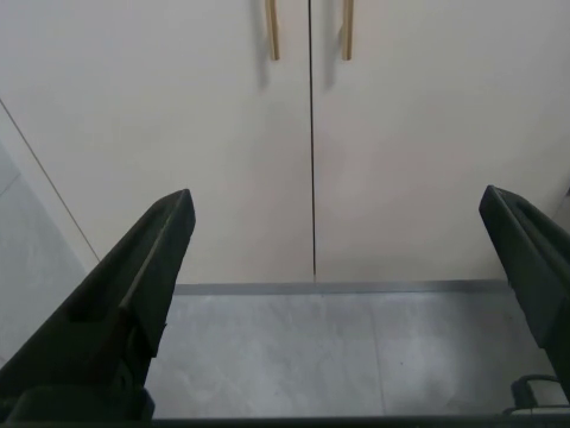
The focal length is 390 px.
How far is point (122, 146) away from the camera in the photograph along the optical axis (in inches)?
21.73

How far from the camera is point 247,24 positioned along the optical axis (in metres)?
0.427

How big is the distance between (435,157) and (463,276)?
305 mm

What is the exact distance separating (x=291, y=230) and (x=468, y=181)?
28.9 cm

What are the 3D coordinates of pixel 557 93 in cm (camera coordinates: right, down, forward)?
(34.1, -15.1, 46.0)

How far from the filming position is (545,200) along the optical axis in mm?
581

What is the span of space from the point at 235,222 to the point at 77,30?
1.089 ft

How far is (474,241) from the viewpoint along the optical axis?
653 millimetres

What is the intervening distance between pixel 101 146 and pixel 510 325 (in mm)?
820

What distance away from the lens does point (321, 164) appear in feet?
1.823

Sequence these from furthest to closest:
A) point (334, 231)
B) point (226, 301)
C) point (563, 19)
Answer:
point (226, 301) > point (334, 231) > point (563, 19)

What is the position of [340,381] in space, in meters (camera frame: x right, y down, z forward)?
(0.105, 0.314, 0.720)

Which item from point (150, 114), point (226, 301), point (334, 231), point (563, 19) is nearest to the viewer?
point (563, 19)

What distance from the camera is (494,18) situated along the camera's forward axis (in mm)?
405

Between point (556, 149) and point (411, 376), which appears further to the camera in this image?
point (411, 376)

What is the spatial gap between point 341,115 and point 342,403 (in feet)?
1.683

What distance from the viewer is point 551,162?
53.1 cm

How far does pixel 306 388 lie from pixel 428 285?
333 mm

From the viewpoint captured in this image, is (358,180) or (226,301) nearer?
(358,180)

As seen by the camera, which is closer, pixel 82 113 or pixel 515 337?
pixel 82 113

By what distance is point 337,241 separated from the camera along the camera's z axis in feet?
2.195

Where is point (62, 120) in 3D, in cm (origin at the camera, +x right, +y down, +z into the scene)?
(-29.2, -12.3, 52.8)

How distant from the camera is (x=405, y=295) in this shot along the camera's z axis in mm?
826
